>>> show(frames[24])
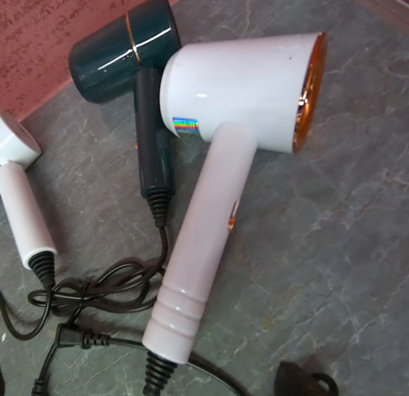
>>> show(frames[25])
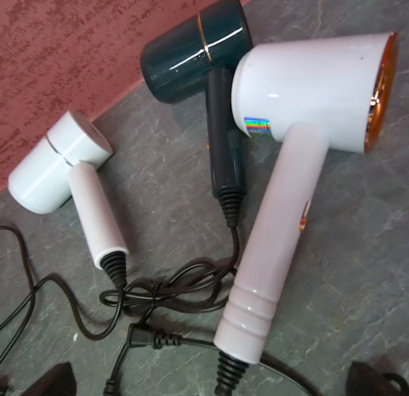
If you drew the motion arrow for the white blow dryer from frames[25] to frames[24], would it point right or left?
left
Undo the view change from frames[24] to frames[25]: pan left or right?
right
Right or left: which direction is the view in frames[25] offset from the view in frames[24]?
left
